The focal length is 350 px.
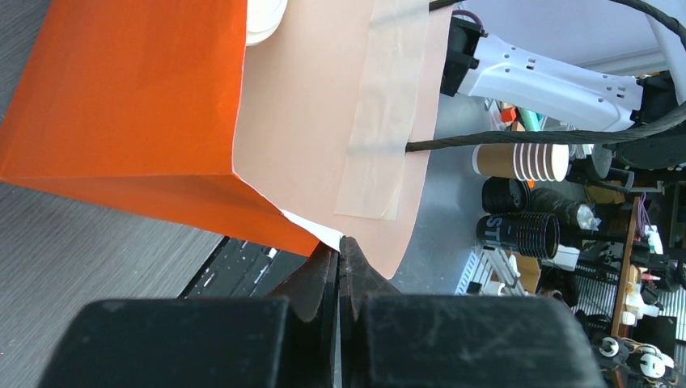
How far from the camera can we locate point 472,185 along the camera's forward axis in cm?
75.0

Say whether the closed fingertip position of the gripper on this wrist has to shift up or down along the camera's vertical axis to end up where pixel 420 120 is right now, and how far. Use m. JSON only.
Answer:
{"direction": "up", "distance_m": 0.068}

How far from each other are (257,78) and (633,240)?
3.15 metres

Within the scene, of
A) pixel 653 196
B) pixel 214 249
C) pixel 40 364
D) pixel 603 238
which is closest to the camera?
pixel 40 364

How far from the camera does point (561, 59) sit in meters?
0.68

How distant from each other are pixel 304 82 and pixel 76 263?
23.7 cm

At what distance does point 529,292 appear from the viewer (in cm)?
93.4

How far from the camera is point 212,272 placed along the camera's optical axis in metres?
0.36

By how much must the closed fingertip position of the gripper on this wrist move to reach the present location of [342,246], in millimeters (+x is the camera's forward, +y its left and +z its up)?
(-28, -2, 1)

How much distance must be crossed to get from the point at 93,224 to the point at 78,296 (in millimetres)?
60

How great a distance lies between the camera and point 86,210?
0.29 meters

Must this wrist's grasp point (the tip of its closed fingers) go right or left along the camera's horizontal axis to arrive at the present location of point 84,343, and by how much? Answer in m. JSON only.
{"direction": "left", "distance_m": 0.021}

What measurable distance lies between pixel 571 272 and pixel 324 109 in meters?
4.23

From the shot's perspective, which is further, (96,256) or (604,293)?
(604,293)

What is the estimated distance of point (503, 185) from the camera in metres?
0.74

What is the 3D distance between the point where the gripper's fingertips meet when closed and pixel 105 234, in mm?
250

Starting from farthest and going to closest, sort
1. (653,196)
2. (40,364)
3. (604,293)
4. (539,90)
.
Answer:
(653,196) > (604,293) > (539,90) > (40,364)

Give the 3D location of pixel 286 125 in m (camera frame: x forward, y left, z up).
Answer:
(0.253, 0.041, 0.051)

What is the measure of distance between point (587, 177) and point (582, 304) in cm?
212.1

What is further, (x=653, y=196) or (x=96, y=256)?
(x=653, y=196)

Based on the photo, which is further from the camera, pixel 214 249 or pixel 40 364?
pixel 214 249

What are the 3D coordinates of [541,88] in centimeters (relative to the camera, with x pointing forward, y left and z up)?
(40.8, -23.4, 12.7)

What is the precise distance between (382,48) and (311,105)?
0.06 metres

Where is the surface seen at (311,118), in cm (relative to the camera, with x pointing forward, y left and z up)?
(24.9, 2.3, 5.6)

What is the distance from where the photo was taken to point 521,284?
902 mm

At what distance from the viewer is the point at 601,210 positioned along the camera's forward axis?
3335mm

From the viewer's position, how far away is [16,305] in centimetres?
26.0
